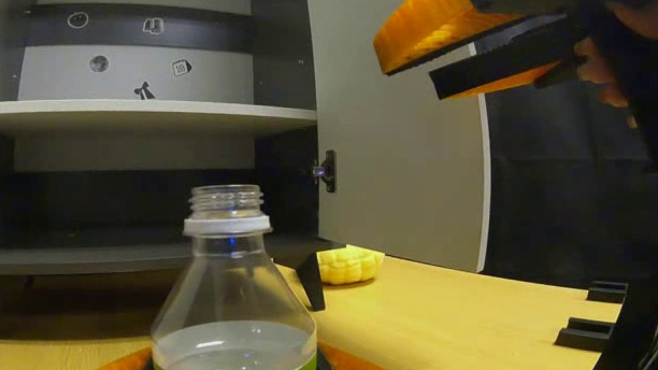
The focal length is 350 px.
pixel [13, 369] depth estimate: 21.5 centimetres.
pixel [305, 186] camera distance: 53.7 centimetres.
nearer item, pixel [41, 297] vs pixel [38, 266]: Pixel [38, 266].
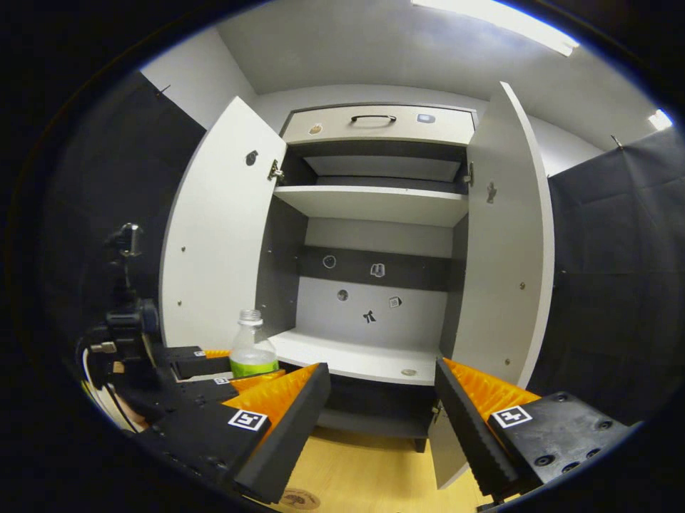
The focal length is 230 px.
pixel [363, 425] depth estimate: 44.5 centimetres.
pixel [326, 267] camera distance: 70.5 centimetres.
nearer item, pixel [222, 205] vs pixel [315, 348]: Pixel [222, 205].
